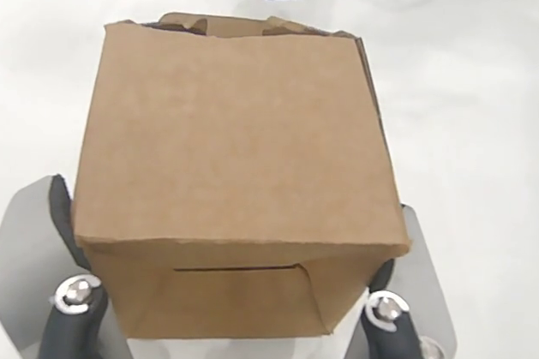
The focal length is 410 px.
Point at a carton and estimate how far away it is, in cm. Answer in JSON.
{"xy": [230, 152], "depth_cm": 10.4}
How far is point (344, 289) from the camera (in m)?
0.116
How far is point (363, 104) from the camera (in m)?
0.118
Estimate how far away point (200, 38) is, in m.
0.128
